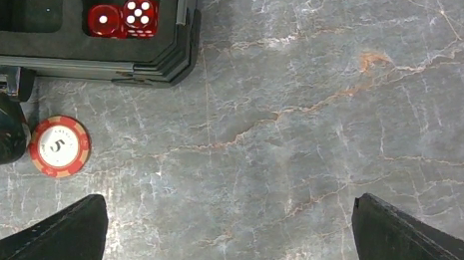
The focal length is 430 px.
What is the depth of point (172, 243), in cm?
27.4
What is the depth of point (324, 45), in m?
0.273
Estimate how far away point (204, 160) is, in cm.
27.5
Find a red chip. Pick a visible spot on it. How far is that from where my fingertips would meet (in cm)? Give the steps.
Where the fingertips would meet: pixel (228, 202), depth ~ 15.0 cm
Red chip: pixel (60, 144), depth ~ 27.8 cm
Ahead = object depth - fingertip depth = 27.8 - 15.0 = 12.8 cm
Right of the fingertips ~ -11.0 cm
Down from the fingertips ~ -2.3 cm
Total distance = sqrt(ahead**2 + right**2 + down**2) = sqrt(12.8**2 + (-11.0)**2 + (-2.3)**2) = 17.0 cm
